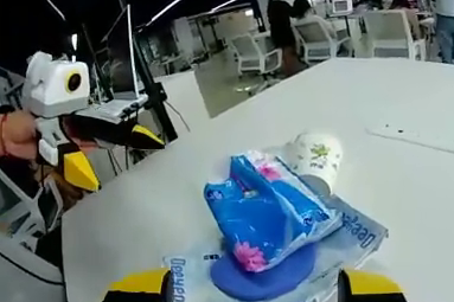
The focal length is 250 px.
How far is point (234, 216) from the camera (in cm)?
25.2
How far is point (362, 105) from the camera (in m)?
0.521
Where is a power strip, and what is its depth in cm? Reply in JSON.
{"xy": [446, 145], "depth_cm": 31.7}
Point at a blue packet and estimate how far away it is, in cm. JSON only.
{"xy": [267, 212], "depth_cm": 23.9}
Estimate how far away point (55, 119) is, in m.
0.236
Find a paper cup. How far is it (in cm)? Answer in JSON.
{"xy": [314, 153], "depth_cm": 30.9}
